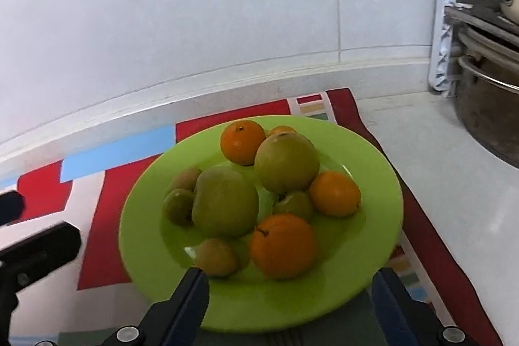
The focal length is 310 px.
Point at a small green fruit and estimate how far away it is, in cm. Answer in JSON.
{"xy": [177, 206], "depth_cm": 22.3}
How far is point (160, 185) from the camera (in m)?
0.258
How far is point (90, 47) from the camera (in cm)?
26.3
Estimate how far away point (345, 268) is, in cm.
18.6
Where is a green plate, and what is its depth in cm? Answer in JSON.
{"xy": [357, 245], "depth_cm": 19.8}
